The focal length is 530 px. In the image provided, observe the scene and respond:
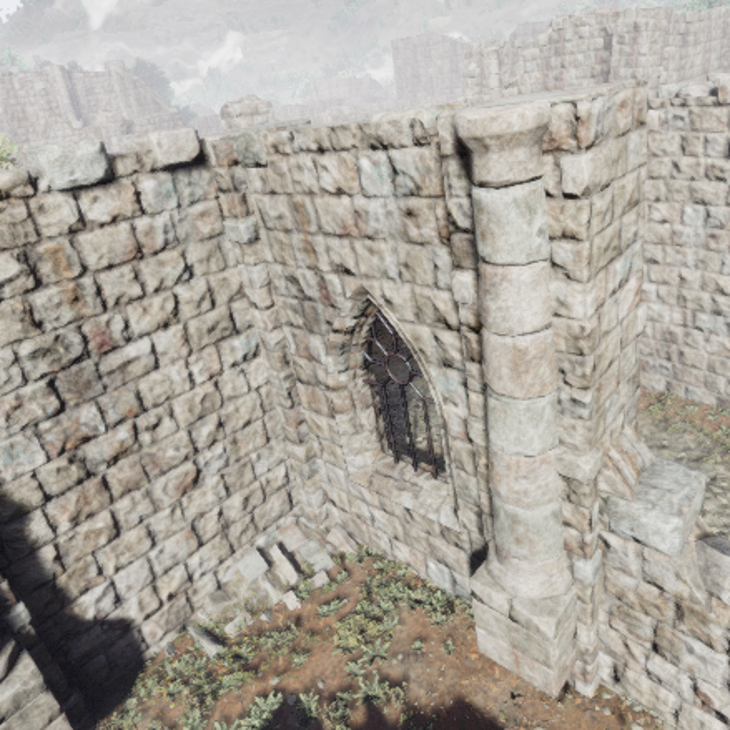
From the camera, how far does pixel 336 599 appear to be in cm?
841

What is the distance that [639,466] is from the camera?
524cm

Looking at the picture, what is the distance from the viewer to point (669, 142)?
879cm

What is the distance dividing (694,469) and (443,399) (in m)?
2.64

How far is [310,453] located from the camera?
884cm

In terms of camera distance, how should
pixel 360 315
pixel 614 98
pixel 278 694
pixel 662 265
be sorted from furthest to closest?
pixel 662 265
pixel 278 694
pixel 360 315
pixel 614 98

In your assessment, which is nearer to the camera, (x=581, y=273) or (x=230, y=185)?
(x=581, y=273)

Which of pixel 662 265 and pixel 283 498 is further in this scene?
pixel 662 265

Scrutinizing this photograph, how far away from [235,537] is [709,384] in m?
9.30

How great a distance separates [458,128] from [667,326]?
8633 mm

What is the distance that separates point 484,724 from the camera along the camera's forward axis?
6.45 meters

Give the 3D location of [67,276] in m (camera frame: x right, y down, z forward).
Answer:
(-3.27, -1.02, 6.12)

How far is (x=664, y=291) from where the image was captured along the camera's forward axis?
10083 mm

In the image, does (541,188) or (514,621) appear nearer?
(541,188)

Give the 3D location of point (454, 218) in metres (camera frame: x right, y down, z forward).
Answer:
(0.80, -1.31, 4.54)

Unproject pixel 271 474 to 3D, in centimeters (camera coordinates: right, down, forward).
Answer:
(-145, 170, 891)

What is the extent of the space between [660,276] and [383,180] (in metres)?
7.44

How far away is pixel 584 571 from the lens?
545cm

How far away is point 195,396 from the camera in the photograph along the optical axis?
300 inches

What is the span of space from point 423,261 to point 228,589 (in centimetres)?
624

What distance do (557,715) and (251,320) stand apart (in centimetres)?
624

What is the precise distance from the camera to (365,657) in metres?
7.42

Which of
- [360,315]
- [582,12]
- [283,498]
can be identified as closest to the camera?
[360,315]
